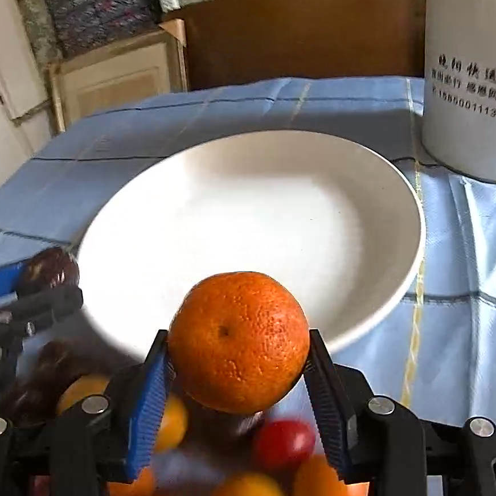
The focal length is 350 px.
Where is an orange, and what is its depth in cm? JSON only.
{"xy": [238, 336], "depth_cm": 9.5}
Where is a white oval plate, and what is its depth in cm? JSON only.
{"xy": [311, 210], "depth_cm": 28.4}
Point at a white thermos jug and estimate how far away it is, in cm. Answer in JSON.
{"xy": [488, 48], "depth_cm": 20.0}
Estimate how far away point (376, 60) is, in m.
0.90
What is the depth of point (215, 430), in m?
0.16
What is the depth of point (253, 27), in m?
0.96
